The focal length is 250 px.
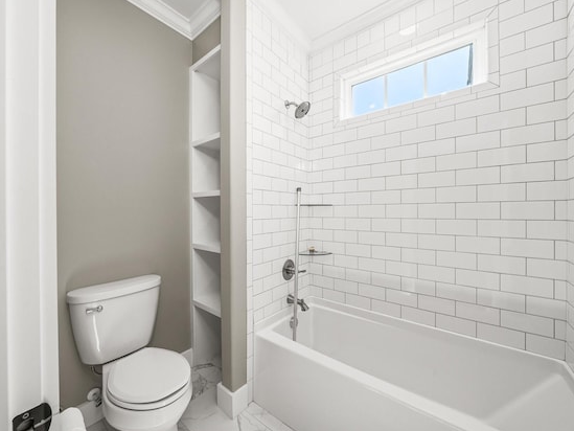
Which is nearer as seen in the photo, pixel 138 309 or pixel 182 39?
pixel 138 309

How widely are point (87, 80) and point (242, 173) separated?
1.05 meters

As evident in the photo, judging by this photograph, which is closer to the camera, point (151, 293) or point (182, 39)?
point (151, 293)

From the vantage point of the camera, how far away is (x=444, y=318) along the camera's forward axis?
1590 millimetres

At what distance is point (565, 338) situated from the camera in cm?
132

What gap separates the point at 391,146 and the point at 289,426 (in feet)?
6.11

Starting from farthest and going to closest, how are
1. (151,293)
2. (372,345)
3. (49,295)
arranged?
(372,345)
(151,293)
(49,295)

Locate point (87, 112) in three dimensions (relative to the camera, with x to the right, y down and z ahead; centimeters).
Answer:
(-117, -60, 137)

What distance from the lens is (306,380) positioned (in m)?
1.35

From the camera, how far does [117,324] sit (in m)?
1.34

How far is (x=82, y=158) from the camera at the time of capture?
1344 millimetres

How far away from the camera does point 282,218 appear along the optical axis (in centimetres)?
186

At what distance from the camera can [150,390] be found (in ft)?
3.56

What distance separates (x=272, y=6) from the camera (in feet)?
5.58

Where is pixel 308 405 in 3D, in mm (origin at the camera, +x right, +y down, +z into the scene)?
(112, 1022, 1343)

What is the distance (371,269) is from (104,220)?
1818mm

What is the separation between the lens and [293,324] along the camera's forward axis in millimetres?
1798

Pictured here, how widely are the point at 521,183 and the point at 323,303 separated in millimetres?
1479

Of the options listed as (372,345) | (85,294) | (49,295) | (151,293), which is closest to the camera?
(49,295)

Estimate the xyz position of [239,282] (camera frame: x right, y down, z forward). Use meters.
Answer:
(-0.30, 0.41, 1.50)

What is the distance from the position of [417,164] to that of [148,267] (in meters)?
1.94

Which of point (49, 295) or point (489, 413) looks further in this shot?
point (489, 413)

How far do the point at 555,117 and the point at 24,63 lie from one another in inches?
79.1
